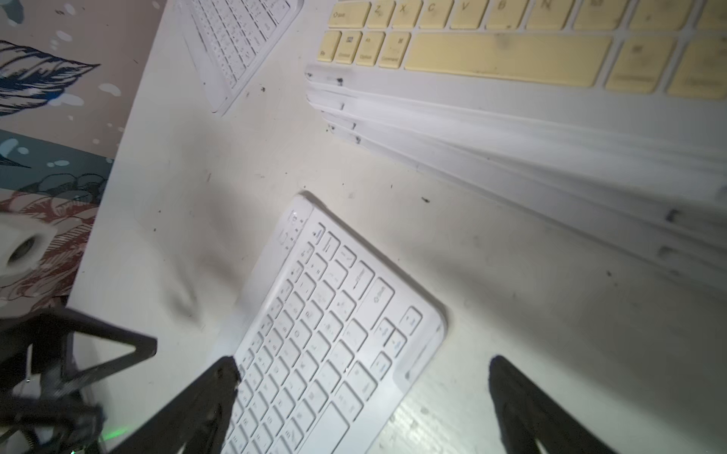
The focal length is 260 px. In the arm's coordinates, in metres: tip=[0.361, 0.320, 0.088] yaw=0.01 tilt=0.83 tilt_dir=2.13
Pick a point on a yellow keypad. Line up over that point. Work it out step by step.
Yellow keypad: pixel (645, 54)
Spot straight below the gripper: (420, 338)
Error right in the picture ≈ 0.099 m
Error up in the picture ≈ 0.103 m
Picture right, in the arm's axes = (cos(yaw), sin(yaw)) = (cos(0.01), sin(0.01)) = (1.000, 0.010)
Picture up, in the arm's axes = (-sin(yaw), cos(yaw)) = (-0.010, 1.000)
Move = error right * picture right + error up * picture up = 0.099 * (1.000, 0.010) + 0.103 * (-0.010, 1.000) = (0.098, 0.104) m
New position = tip + move = (0.361, 0.320) + (0.098, 0.104) = (0.459, 0.424) m
Distance to move = sqrt(0.098^2 + 0.104^2) = 0.143 m
Already lined up (within 0.02 m)? 0.143 >= 0.02, so no
